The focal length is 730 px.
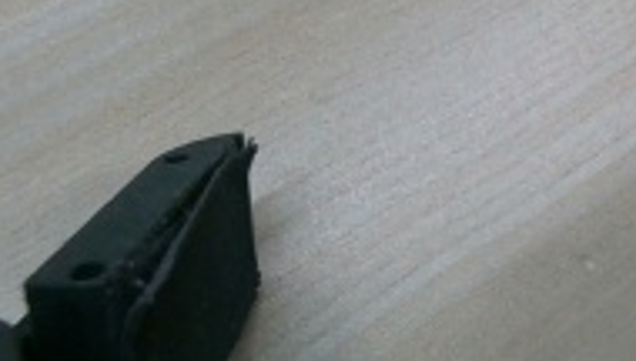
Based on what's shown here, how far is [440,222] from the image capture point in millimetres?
111

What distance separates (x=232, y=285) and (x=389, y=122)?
1.66 inches

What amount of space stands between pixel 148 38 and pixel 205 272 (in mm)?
58

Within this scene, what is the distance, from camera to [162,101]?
12.0 cm

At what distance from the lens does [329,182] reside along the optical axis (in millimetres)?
114

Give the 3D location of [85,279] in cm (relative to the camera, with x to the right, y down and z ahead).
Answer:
(-1.9, 0.8, 6.8)

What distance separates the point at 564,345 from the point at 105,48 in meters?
0.09

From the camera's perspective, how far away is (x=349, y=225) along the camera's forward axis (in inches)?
4.39

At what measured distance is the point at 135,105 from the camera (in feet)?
0.39

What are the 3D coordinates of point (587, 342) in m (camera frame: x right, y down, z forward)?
(0.039, 0.024, 0.103)

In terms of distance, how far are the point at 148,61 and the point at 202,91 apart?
0.01 m

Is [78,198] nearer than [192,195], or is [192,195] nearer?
[192,195]

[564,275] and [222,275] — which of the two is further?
[564,275]

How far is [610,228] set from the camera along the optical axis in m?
0.11

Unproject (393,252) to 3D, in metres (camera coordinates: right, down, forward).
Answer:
(0.012, 0.011, 0.110)

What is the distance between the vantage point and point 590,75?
0.386ft

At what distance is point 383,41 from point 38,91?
5.4cm

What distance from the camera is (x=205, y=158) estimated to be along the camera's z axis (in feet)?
0.28

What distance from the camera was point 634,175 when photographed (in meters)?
0.11

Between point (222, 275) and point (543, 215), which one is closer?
point (222, 275)
